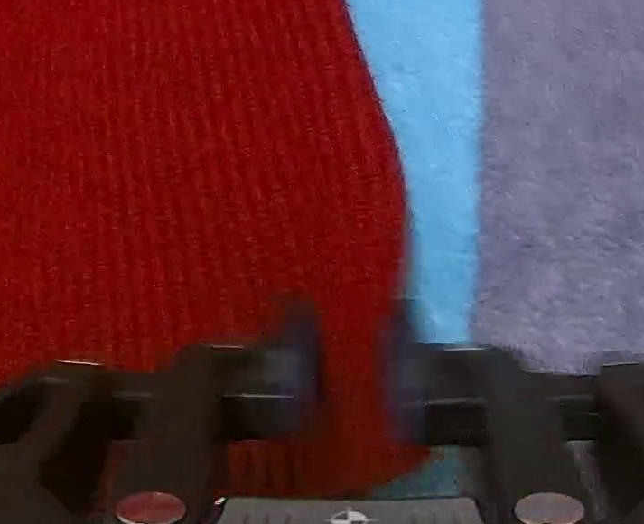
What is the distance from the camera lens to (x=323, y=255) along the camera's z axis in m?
0.16

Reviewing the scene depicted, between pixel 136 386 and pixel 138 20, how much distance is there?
0.440ft

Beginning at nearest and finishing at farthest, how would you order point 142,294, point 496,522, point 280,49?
1. point 496,522
2. point 142,294
3. point 280,49

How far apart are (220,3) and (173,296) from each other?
0.09m

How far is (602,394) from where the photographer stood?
0.274 feet

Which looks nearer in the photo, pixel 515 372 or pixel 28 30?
pixel 515 372

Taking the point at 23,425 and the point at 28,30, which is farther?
the point at 28,30

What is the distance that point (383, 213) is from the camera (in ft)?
0.53

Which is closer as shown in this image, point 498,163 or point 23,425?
point 23,425

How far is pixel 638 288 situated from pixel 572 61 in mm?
73

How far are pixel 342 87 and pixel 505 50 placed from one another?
0.06 m

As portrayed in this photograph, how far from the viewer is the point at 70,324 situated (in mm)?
156

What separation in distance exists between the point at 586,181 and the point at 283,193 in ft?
0.27

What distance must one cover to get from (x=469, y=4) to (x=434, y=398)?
15.4 cm

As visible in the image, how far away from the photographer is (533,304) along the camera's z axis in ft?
0.55

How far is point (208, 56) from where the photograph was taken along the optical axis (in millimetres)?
179

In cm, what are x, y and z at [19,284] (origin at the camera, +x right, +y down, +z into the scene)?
(-7.7, 0.8, 16.1)

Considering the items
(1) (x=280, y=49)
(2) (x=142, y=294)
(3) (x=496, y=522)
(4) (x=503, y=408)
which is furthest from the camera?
(1) (x=280, y=49)

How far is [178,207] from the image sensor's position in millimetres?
164

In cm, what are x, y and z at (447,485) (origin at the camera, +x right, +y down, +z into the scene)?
(2.6, 4.8, 13.7)

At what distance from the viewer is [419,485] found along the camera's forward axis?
13.8 cm

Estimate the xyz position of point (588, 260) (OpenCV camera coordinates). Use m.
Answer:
(0.070, 0.001, 0.169)

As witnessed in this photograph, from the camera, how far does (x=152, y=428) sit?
0.252 feet
